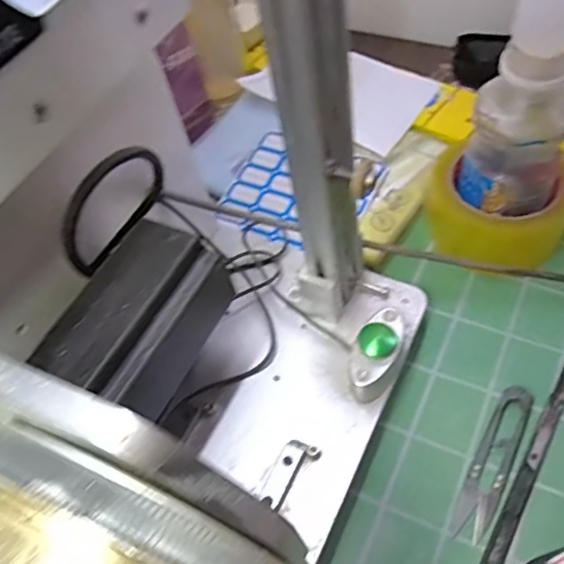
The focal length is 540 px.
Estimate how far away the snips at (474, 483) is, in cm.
33.7
